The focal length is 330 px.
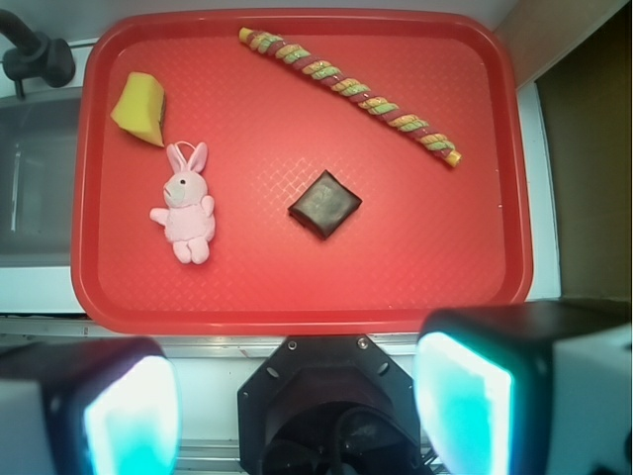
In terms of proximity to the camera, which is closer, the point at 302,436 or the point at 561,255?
the point at 302,436

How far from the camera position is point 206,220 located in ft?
0.895

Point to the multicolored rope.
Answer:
(348, 93)

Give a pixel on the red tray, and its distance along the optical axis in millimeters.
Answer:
(297, 298), 291 millimeters

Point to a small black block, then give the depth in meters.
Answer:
(325, 203), 0.274 meters

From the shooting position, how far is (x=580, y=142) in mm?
272

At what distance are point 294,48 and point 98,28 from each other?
0.203 metres

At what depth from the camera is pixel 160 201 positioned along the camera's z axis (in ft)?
0.969

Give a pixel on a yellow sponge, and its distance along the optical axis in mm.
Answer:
[139,107], 272 mm

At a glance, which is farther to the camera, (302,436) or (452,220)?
(452,220)

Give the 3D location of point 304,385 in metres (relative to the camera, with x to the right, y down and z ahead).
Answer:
(0.003, 0.110, 0.247)

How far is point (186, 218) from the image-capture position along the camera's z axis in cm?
26.8

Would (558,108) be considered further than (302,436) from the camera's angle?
Yes

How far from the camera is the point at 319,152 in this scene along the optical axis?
0.981ft

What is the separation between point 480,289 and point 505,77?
0.675ft

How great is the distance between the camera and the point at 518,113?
29.4cm

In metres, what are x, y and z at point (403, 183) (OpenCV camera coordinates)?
(0.094, -0.054, 0.299)

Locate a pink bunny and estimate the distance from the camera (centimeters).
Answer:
[184, 205], 26.8 centimeters

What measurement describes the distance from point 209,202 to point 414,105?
8.34 inches

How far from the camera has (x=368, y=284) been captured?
0.959 ft

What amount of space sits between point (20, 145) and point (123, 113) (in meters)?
0.136

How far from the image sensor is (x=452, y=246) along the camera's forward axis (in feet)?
0.972
